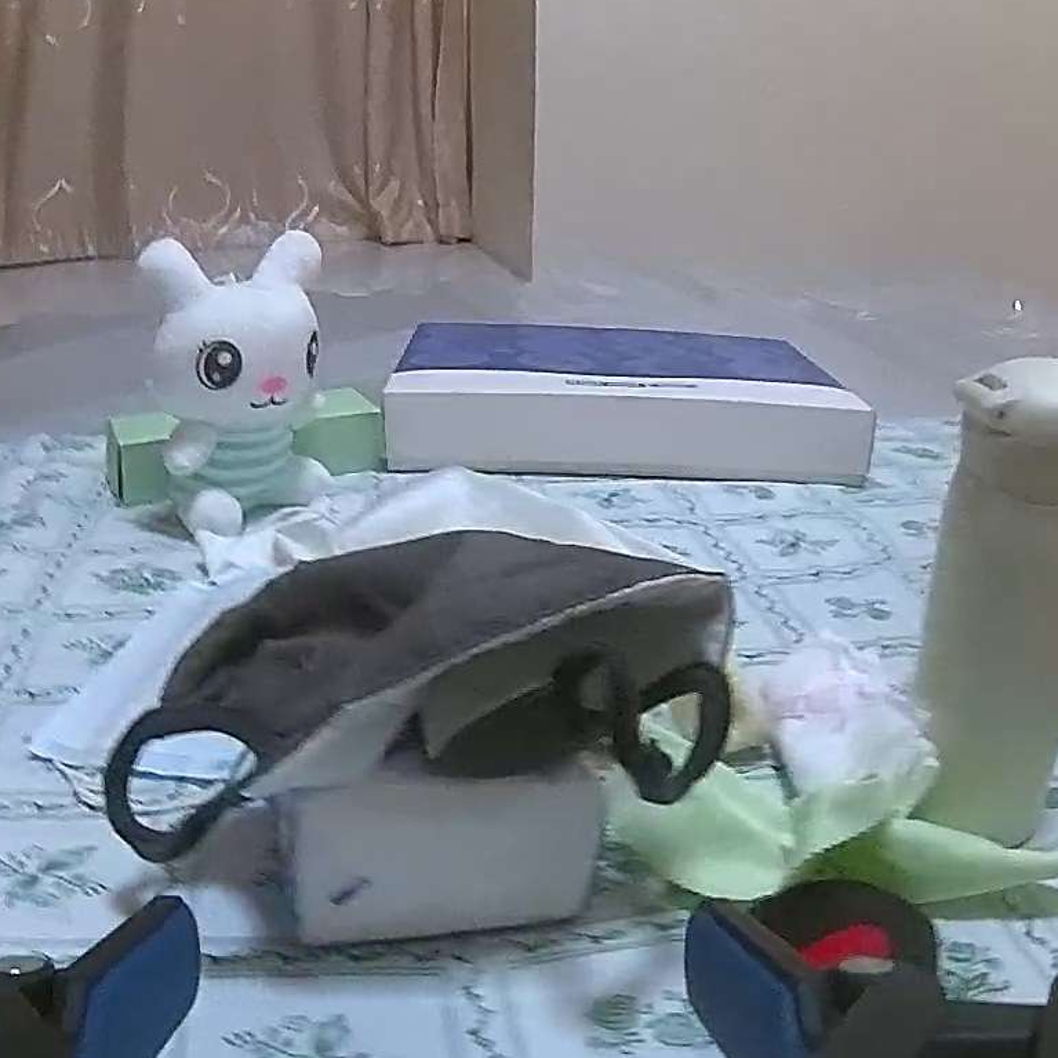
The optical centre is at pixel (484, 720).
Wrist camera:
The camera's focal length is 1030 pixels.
Could you estimate the x, y, z coordinates of the white bottle relative to the camera? I'd like them in millimeters, and the axes are x right, y down, z forward.
Answer:
[192, -34, 304]
With the camera at the origin and axes x right, y down, z forward, what are the coordinates of the grey face mask in millimeters?
Answer:
[16, -2, 269]
